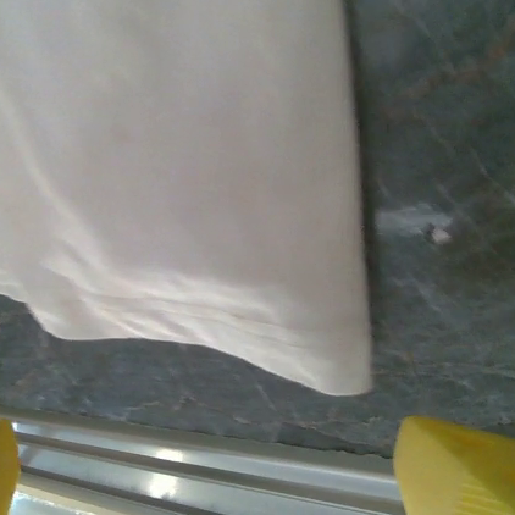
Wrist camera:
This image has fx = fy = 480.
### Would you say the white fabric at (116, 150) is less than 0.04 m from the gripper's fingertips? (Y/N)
N.

